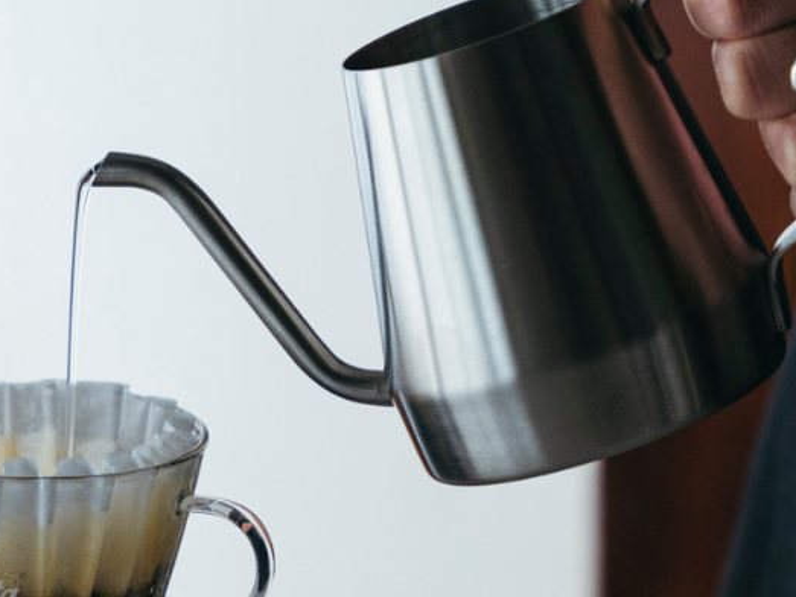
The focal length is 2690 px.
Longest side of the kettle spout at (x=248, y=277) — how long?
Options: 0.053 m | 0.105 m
0.105 m
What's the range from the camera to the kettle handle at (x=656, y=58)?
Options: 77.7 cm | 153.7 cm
77.7 cm
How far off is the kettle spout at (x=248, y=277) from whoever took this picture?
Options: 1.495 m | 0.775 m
0.775 m
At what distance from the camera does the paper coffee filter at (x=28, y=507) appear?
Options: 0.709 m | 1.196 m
0.709 m
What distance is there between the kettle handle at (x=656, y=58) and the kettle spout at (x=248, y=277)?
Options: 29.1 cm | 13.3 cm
13.3 cm
